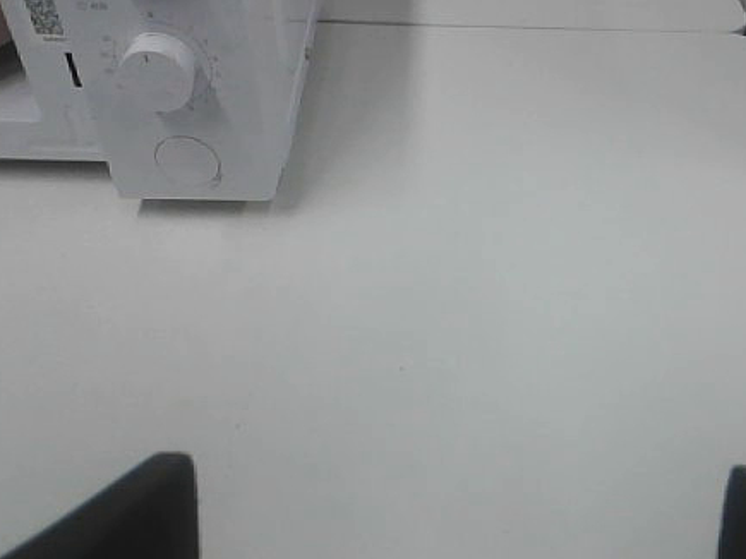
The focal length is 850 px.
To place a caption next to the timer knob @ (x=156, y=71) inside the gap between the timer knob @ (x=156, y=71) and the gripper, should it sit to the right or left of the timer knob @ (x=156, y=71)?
right
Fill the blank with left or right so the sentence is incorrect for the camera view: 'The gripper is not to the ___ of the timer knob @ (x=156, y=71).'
right
